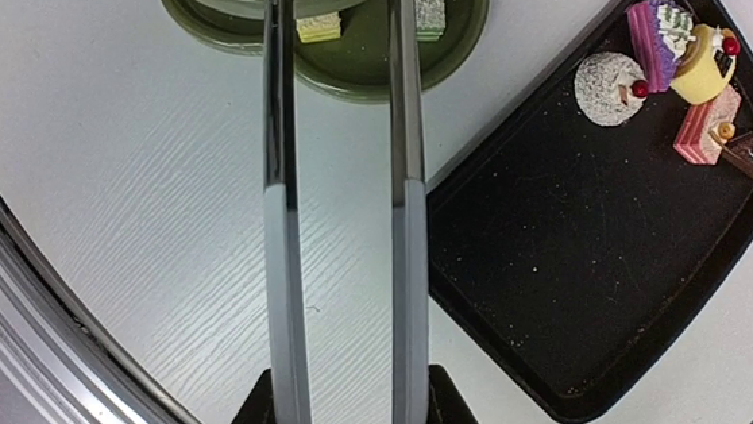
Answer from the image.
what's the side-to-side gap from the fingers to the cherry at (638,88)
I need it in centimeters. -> right by 19.9 centimeters
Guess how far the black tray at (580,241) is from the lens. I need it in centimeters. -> 32.0 centimeters
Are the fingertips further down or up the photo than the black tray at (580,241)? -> down
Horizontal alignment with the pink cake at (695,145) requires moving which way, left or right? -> right
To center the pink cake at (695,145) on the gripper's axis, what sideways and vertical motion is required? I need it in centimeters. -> right by 26.2 centimeters and down by 3.5 centimeters
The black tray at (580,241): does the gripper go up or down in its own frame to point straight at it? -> down
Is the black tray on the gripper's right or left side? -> right
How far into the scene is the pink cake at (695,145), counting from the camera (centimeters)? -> 29.1 centimeters
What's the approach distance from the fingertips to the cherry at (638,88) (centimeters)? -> 20.9 centimeters
